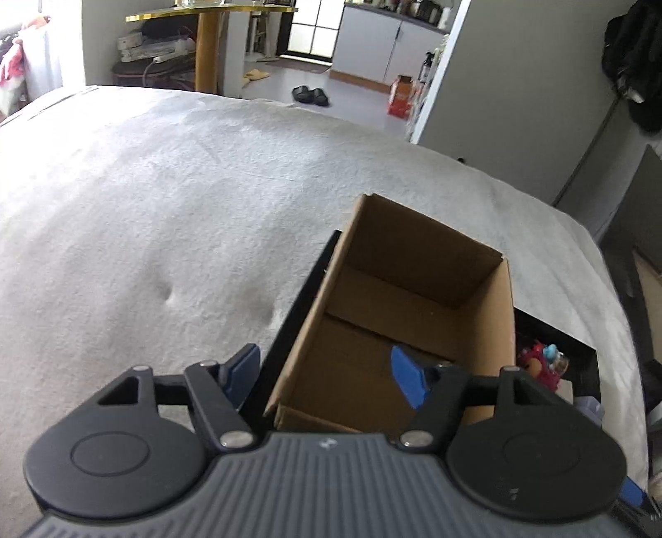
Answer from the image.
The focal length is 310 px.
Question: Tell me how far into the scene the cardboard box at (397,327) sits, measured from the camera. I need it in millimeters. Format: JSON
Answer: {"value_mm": 295}

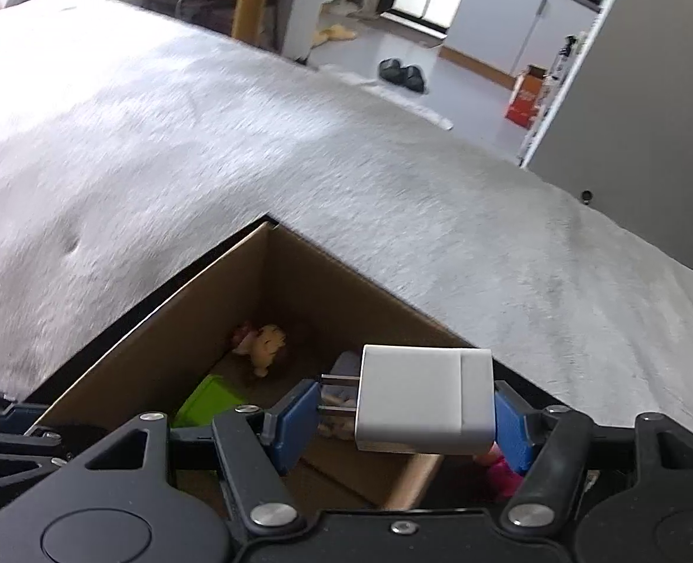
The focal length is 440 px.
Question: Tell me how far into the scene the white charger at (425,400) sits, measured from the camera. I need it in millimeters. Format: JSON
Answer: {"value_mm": 123}

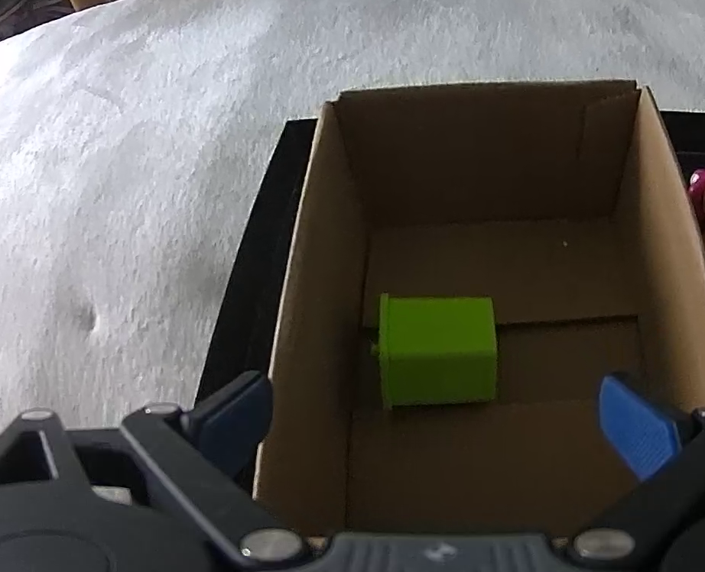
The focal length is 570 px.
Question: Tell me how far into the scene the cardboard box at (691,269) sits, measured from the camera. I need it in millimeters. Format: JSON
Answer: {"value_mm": 184}

